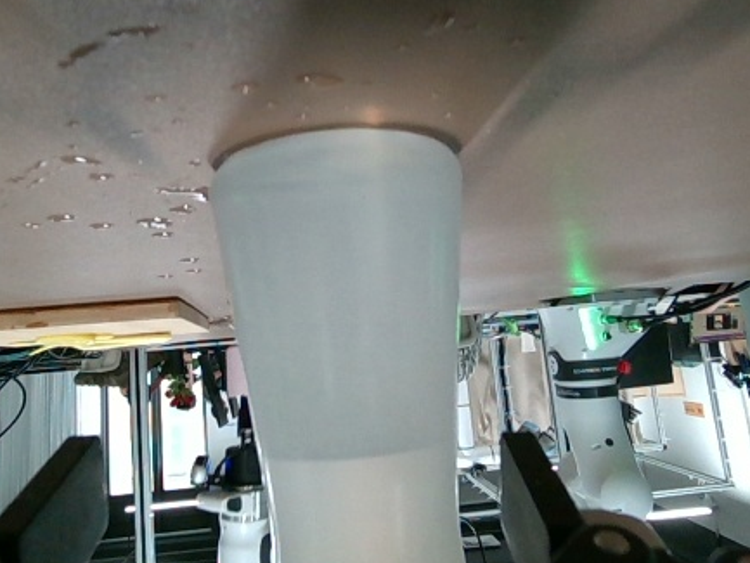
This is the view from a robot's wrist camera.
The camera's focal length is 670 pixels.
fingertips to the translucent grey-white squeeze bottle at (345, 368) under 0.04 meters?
Yes.
